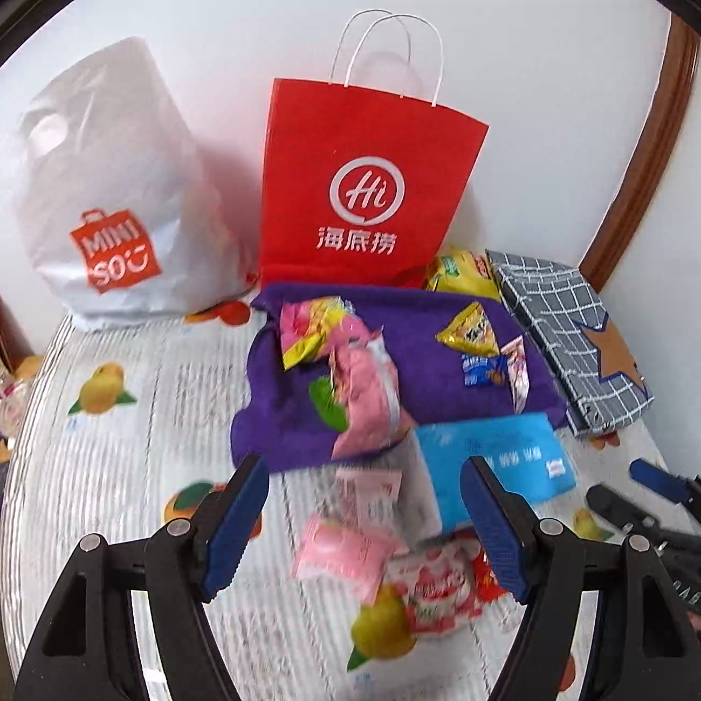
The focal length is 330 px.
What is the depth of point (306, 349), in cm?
30.2
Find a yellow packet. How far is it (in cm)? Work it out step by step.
Pixel: (471, 330)
Edges: (454, 317), (492, 356)
Size in the image = sqrt((492 - 454)**2 + (356 - 317)**2) = 54 px
True size ~ 6.8 cm
Distance from the camera = focal length * true size / size in the image = 330 * 6.8 / 54 = 41.6 cm
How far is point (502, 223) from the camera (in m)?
0.518
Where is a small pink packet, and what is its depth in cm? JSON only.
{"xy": [341, 552], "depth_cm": 21.0}
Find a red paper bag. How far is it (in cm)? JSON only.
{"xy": [364, 178], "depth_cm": 31.1}
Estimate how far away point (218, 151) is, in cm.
32.8
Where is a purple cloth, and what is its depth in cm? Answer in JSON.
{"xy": [424, 345], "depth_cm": 40.5}
